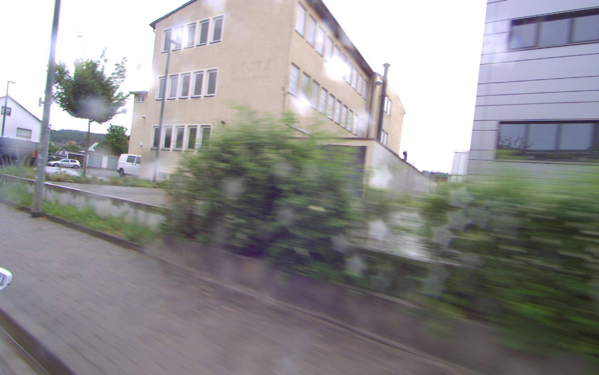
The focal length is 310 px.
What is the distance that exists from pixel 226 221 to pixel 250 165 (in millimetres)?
1014

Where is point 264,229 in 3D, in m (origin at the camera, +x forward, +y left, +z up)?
(3.69, 0.44, -0.39)

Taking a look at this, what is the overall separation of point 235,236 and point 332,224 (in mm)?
1366

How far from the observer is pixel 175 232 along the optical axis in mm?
4750

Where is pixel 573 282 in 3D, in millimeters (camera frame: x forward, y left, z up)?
(2297, -2034, -625)

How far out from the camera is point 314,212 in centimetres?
344

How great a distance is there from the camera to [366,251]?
11.5 ft

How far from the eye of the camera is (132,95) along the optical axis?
43.0 ft

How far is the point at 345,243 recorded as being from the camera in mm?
3448

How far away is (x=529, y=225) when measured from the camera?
248 cm

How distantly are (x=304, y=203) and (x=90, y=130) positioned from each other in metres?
12.5

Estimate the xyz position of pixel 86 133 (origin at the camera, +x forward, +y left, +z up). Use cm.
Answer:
(1206, 838, 235)

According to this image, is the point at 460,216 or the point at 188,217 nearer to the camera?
the point at 460,216

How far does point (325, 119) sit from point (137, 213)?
4.48m

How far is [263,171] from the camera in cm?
374

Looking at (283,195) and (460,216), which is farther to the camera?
(283,195)

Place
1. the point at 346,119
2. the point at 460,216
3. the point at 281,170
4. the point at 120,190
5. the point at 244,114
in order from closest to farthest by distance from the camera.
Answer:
1. the point at 460,216
2. the point at 346,119
3. the point at 281,170
4. the point at 244,114
5. the point at 120,190

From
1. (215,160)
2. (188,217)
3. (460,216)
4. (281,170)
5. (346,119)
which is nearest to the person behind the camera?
(460,216)

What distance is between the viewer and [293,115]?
471 cm

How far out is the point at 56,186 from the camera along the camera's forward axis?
9.85 metres

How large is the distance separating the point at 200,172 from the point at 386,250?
3.05 metres

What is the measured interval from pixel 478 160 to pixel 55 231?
1426 cm

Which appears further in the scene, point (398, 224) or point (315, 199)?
point (315, 199)
